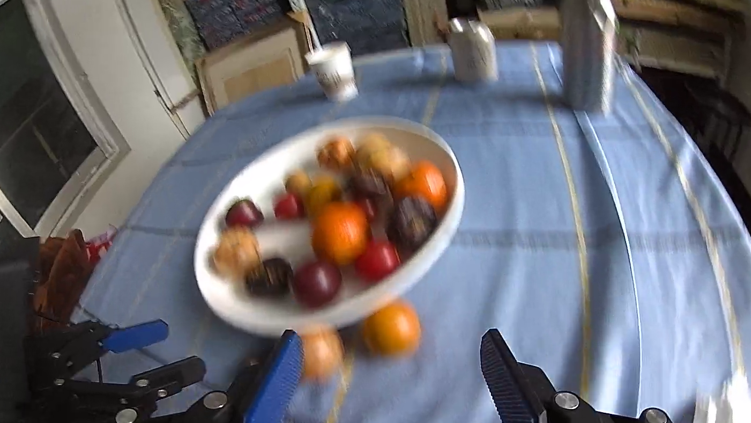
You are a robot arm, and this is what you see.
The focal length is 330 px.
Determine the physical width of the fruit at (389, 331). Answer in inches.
1.4 in

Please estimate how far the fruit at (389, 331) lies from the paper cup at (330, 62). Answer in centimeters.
43.8 cm

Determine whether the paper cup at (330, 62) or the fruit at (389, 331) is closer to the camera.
the fruit

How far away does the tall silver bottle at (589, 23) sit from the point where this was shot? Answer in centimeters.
24.9 cm

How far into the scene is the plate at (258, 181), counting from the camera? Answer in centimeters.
35.0 cm

